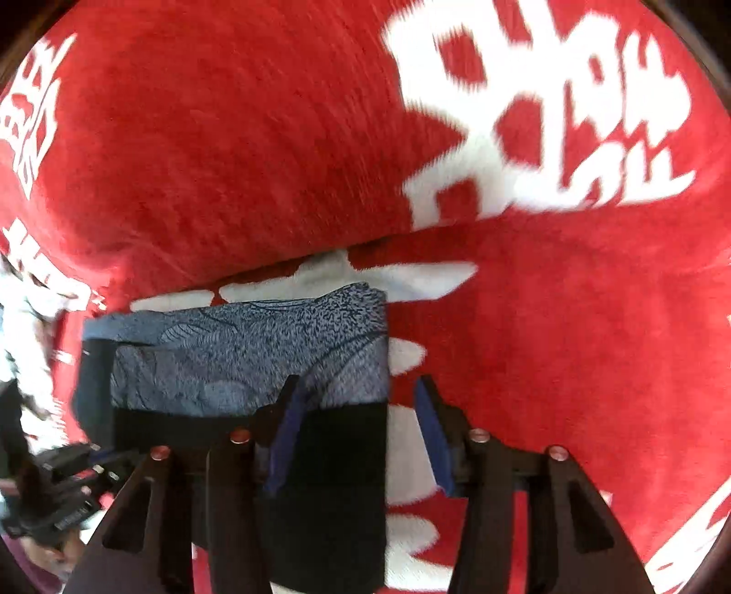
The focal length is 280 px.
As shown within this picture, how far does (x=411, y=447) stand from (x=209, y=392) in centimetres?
13.3

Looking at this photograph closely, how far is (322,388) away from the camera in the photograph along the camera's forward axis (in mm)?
143

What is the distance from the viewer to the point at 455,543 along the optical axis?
0.115 metres

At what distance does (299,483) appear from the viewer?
12.4 centimetres

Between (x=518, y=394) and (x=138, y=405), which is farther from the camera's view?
(x=138, y=405)

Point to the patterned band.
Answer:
(256, 357)

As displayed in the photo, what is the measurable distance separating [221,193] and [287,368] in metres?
0.100

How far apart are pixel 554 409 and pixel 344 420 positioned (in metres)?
0.120

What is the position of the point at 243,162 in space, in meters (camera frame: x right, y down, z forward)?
(-0.050, -0.064, 0.102)

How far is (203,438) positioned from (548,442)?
0.214 m

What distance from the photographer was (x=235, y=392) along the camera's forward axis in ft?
0.524

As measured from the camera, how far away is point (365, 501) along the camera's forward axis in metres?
0.116

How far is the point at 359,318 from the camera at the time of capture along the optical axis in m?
0.149

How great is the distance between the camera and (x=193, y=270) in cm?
17.6

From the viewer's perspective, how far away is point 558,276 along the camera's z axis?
146 millimetres

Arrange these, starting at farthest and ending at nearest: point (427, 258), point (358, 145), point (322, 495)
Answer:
1. point (427, 258)
2. point (322, 495)
3. point (358, 145)

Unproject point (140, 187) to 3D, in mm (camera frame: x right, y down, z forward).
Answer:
(-120, -68, 108)

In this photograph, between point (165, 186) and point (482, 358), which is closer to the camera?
point (165, 186)
